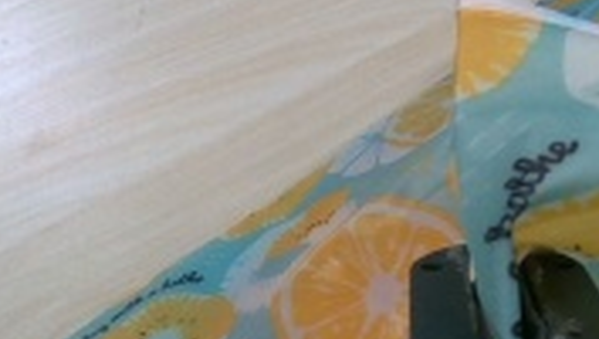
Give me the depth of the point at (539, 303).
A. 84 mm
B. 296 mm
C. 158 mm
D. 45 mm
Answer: A. 84 mm
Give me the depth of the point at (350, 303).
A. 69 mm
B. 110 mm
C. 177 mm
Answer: C. 177 mm
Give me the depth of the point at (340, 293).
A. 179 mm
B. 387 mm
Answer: A. 179 mm
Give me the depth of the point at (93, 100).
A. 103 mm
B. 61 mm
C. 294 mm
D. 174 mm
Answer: C. 294 mm
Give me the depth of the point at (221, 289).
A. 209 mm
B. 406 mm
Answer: A. 209 mm
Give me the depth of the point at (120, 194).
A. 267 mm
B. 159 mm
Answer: A. 267 mm
